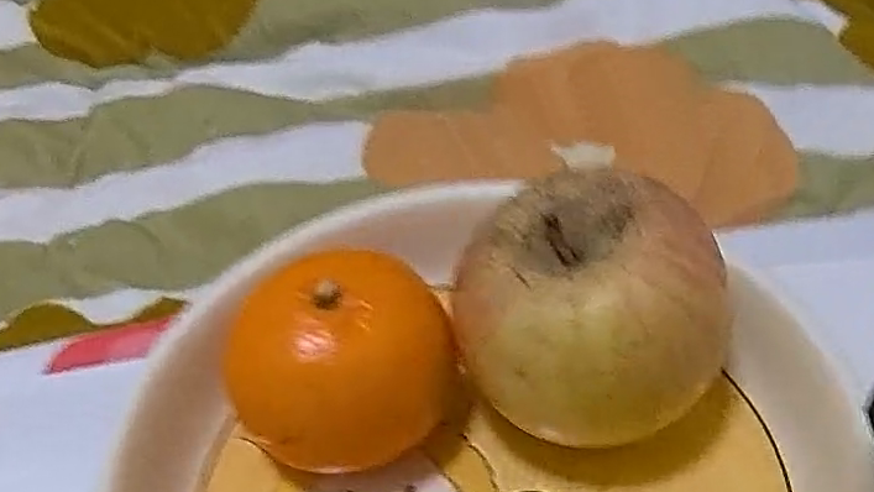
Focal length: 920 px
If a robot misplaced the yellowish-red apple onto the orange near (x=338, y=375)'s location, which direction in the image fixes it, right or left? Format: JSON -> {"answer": "right"}
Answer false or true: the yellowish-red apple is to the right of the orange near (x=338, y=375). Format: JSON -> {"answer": "true"}
